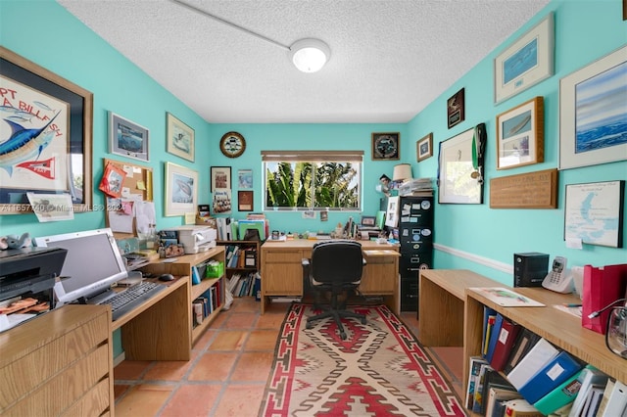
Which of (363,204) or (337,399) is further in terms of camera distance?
(363,204)

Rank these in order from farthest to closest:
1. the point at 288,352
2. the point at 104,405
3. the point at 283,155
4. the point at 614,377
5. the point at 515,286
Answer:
the point at 283,155 → the point at 288,352 → the point at 515,286 → the point at 104,405 → the point at 614,377

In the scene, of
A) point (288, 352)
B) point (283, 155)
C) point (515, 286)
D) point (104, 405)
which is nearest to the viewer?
point (104, 405)

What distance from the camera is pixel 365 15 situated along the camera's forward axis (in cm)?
161

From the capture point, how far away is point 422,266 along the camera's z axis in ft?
9.60

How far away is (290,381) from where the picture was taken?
184 cm

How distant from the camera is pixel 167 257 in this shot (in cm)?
223

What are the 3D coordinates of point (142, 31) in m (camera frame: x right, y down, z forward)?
(-1.23, -1.28, 1.76)

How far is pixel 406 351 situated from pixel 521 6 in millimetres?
2708

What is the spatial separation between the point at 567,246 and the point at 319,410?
1.81m

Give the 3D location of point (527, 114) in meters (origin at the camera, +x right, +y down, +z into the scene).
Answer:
(1.45, -0.64, 1.66)

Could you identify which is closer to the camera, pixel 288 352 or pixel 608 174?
pixel 608 174

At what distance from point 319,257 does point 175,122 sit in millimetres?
2230

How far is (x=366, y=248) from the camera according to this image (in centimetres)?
298

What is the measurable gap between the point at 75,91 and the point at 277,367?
8.08 feet

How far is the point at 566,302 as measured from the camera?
4.24ft

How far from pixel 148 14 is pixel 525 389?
9.85ft

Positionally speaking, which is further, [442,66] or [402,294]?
[402,294]

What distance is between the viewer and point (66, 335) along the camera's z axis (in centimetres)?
97

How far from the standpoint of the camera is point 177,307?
6.72 feet

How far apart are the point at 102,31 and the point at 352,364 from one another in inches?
125

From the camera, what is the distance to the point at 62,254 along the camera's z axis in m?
1.17

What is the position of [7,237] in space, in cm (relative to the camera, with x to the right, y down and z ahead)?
(-142, 13, 113)
